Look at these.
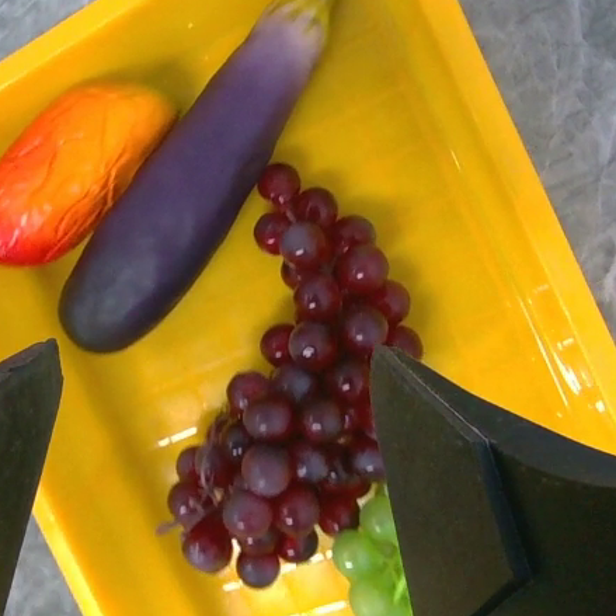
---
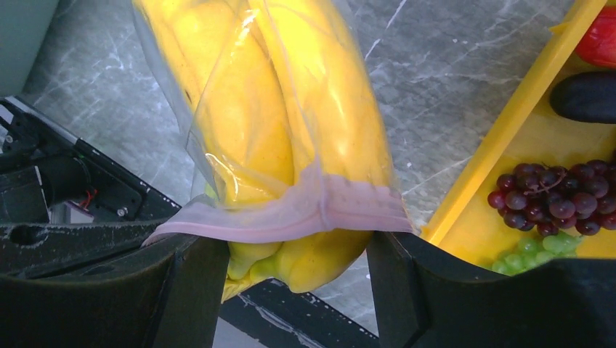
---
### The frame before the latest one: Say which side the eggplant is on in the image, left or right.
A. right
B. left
B.

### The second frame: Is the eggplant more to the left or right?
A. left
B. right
B.

